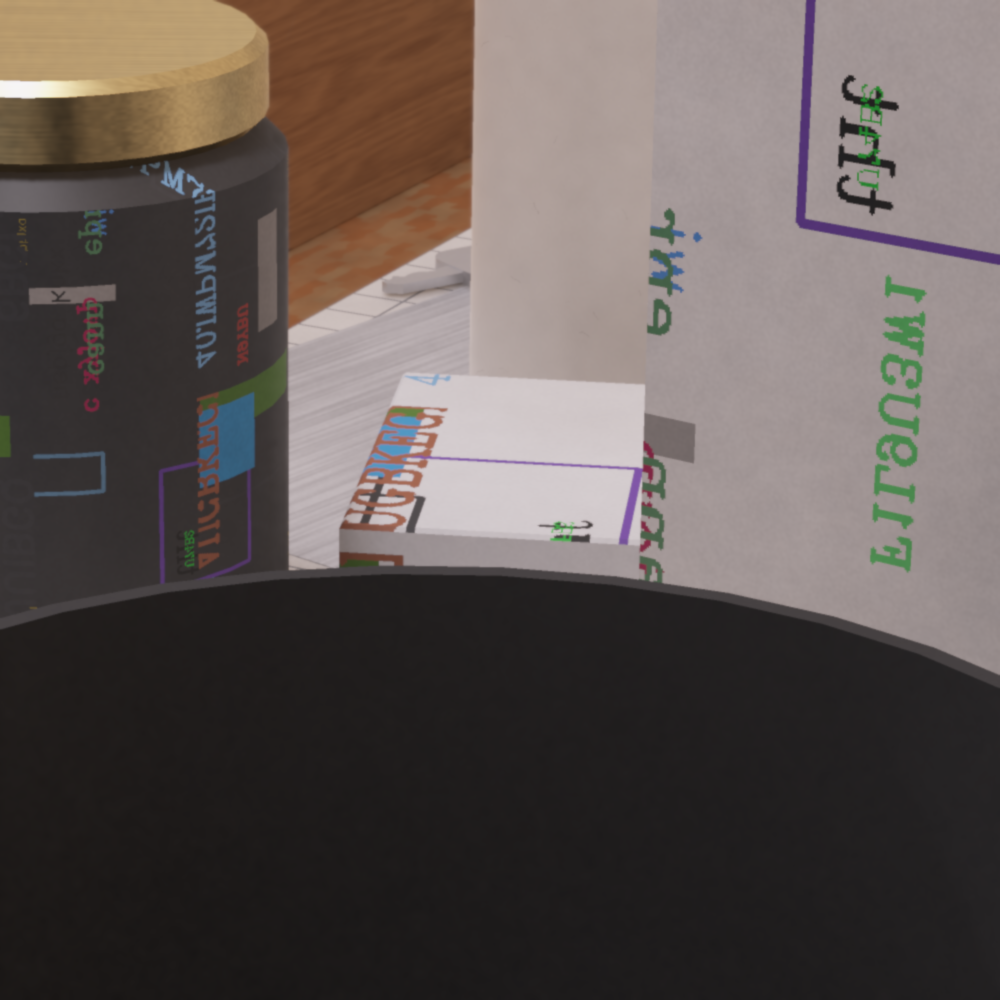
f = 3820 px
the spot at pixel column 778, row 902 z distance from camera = 48.8 cm
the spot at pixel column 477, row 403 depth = 75.5 cm
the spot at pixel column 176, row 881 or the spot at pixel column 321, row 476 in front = the spot at pixel column 176, row 881
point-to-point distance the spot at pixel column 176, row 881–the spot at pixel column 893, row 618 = 14.2 cm
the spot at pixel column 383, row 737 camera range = 49.4 cm
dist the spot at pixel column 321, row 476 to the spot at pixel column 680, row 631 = 31.9 cm
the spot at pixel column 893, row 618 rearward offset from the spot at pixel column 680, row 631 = 10.3 cm
